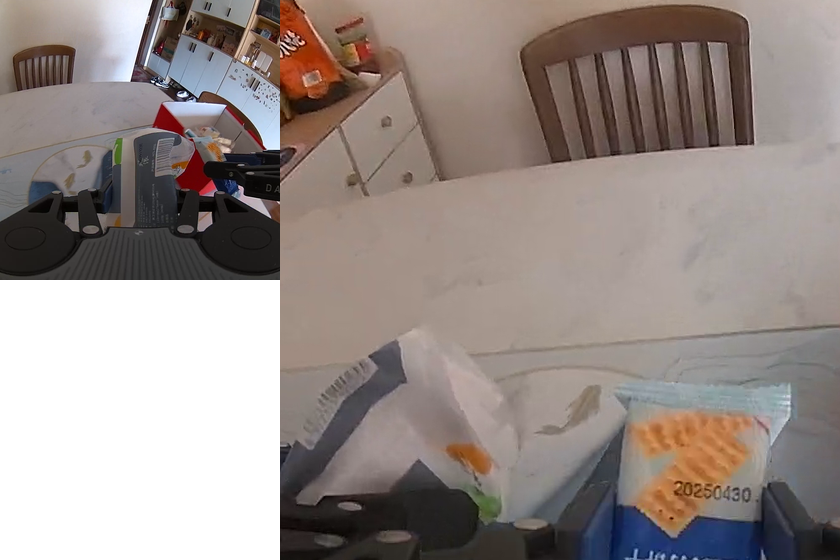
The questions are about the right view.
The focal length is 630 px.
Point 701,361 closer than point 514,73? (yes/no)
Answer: Yes.
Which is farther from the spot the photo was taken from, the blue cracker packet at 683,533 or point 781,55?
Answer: Point 781,55.
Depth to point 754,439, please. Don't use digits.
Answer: One hundred forty-one millimetres.
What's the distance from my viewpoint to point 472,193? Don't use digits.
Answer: Seven hundred twelve millimetres.
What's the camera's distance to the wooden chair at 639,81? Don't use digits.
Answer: One thousand two hundred fifty-five millimetres.
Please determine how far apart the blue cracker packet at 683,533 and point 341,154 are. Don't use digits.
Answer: One thousand one hundred eleven millimetres.
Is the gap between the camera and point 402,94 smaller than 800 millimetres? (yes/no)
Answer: No.
